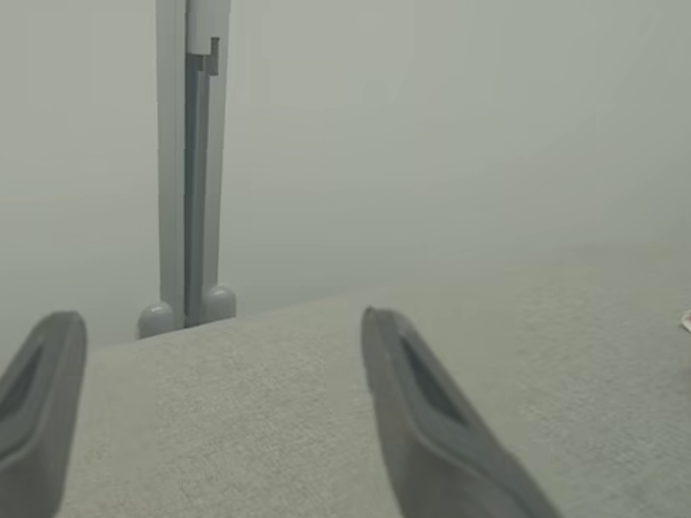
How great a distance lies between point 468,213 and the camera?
0.918 metres

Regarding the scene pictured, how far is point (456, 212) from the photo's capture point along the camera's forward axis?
35.57 inches

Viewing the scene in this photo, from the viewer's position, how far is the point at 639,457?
33.3cm

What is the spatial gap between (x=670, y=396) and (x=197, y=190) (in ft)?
1.454

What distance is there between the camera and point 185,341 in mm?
396

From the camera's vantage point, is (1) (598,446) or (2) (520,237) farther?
(2) (520,237)

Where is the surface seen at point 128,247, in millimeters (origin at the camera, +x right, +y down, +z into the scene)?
(-206, -10, 648)

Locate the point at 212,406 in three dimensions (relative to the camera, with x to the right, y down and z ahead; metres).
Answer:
(-0.064, 0.072, 0.336)

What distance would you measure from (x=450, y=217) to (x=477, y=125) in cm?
11.8

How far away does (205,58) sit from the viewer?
62.2cm

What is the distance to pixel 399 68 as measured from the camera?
76.1 cm

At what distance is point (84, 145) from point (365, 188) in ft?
1.094

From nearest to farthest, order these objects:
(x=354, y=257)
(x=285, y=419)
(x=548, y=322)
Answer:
(x=285, y=419)
(x=548, y=322)
(x=354, y=257)

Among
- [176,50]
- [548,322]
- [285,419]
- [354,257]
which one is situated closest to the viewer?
[285,419]

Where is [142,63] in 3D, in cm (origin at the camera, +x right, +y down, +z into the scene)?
(-17.5, -17.0, 58.6)

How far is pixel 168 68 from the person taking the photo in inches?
23.85

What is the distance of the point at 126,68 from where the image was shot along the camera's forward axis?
579 mm

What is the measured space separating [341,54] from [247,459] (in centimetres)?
50.6

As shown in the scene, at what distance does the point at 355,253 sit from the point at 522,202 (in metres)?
0.263

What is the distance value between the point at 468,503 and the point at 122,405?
11.18 inches

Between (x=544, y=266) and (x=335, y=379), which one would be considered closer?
(x=335, y=379)

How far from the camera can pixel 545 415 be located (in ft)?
1.172

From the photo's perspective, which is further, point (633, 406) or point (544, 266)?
point (544, 266)
